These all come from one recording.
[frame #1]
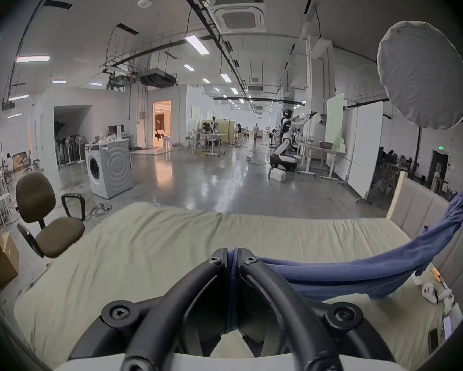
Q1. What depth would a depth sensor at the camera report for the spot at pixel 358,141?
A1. 2.40 m

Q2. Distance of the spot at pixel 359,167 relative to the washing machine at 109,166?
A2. 4.23 m

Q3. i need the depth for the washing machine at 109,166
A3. 1.78 m

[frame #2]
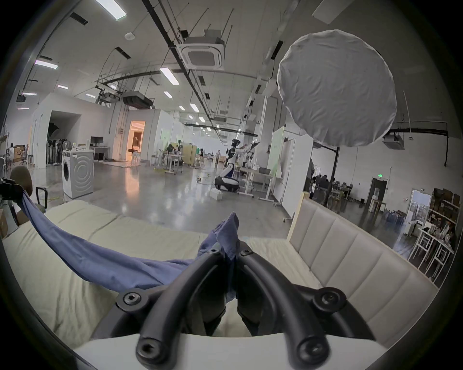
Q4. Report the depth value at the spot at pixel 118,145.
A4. 5.35 m

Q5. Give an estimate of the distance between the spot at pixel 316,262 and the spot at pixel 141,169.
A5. 6.08 m

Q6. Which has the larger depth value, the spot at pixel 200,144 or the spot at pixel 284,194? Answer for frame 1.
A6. The spot at pixel 200,144

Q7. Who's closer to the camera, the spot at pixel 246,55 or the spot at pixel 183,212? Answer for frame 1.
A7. The spot at pixel 183,212

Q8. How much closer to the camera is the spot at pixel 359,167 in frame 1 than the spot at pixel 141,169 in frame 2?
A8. 2.52 m

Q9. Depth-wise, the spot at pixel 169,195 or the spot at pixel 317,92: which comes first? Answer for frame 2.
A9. The spot at pixel 317,92

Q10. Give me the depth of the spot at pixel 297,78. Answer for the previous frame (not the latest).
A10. 5.23 m

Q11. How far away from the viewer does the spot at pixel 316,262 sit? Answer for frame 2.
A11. 0.57 m

